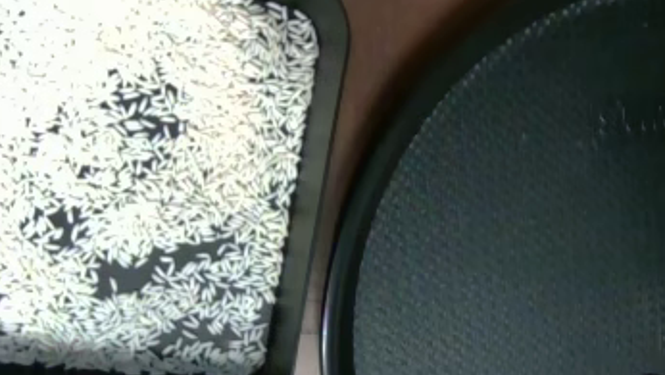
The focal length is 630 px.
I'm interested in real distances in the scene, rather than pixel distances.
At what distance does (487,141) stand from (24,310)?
0.687ft

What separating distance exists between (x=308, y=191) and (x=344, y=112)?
0.038m

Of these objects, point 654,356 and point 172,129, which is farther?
point 654,356

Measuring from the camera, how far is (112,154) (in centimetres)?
26.8

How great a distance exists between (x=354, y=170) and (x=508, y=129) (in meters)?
0.073

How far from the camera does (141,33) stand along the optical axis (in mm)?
262

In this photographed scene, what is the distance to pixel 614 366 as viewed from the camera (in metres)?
0.302

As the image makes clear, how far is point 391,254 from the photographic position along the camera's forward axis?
0.282 meters

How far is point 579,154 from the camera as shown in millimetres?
285

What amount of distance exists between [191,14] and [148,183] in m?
0.072

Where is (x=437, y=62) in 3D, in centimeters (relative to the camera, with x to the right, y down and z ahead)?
(4.6, -5.4, 26.8)

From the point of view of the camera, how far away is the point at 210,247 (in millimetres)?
277

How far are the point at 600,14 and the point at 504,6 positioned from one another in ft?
0.162

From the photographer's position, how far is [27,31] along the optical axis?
25.9 cm

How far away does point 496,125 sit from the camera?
0.914ft

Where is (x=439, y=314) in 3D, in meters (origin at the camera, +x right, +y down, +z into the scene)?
(0.050, 0.059, 0.289)

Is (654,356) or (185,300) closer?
(185,300)

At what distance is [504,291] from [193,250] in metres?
0.143

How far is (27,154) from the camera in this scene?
265mm

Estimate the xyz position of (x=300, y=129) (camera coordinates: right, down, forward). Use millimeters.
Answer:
(-13, -25, 273)
